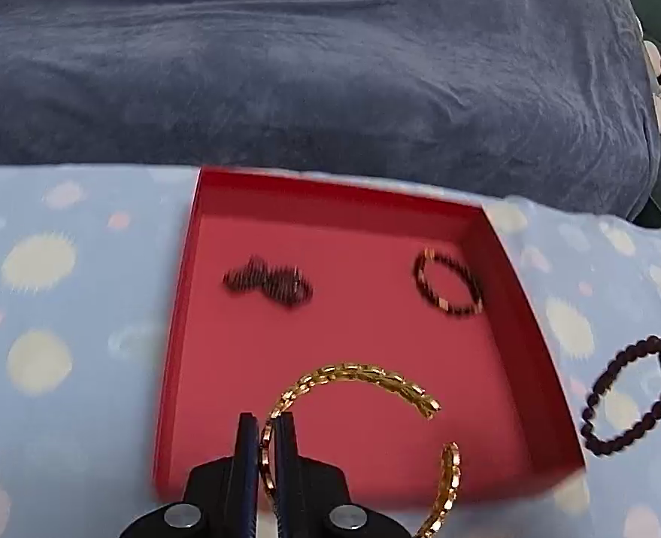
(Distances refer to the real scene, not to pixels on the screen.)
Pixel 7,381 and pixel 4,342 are 1.2 inches apart.
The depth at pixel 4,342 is 9.8 inches.
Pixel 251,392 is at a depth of 10.7 inches.
